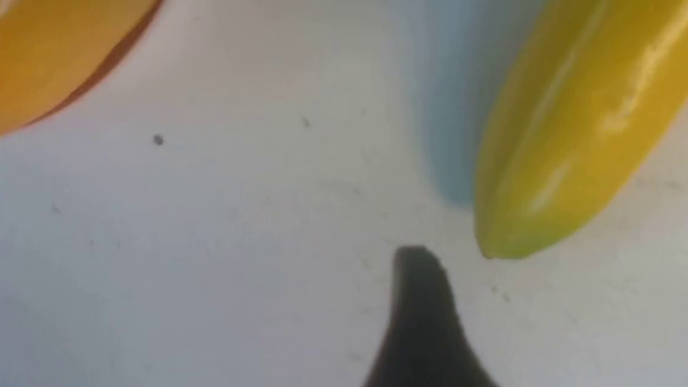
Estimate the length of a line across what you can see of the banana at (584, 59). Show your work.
Real size ≈ 3.4 cm
Edge pixels: (534, 32), (678, 110)
Size in pixels = √((678 - 534)² + (110 - 32)²) = 164 px
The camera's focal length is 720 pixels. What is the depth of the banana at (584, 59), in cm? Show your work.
Depth = focal length × real size / size in pixels = 720 × 3.4 / 164 = 14.9 cm
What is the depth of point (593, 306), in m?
0.21
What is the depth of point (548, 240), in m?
0.18
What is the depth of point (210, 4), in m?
0.20
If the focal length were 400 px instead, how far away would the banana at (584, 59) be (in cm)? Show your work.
Depth = focal length × real size / size in pixels = 400 × 3.4 / 164 = 8.3 cm
